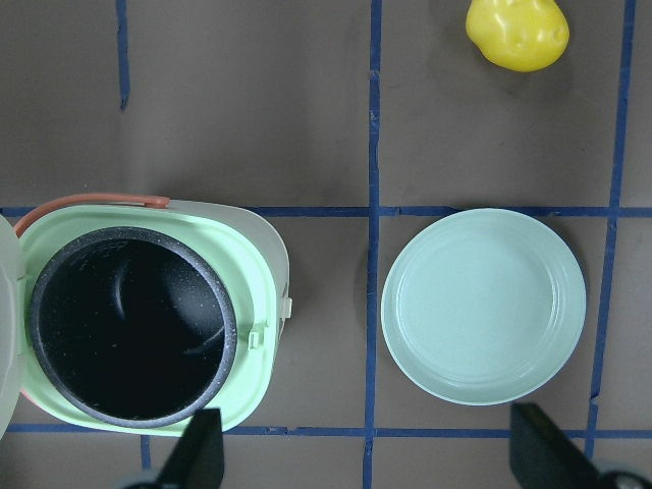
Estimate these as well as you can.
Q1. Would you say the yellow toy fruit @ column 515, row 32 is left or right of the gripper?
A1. Right

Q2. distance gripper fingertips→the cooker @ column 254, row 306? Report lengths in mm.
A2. 165 mm

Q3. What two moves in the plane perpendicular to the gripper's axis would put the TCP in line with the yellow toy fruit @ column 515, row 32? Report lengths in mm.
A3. 149 mm right, 212 mm up

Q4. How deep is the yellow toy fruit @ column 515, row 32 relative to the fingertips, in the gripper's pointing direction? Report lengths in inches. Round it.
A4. 11 in

